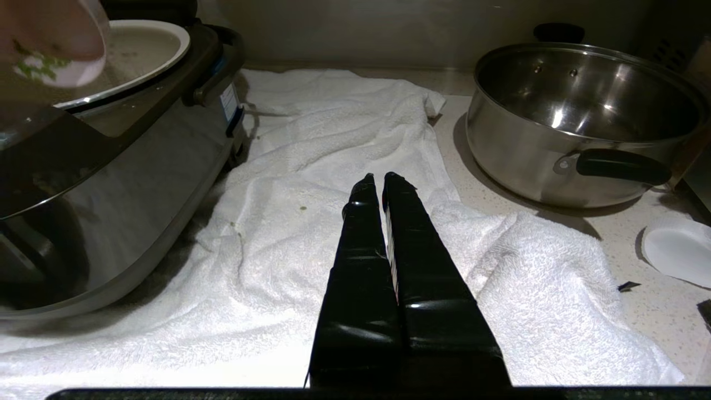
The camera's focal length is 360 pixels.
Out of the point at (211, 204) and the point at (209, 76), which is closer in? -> The point at (209, 76).
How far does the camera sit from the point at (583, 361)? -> Around 259 millimeters.
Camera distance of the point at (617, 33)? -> Around 554 millimeters.
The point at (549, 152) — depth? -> Around 348 millimeters.
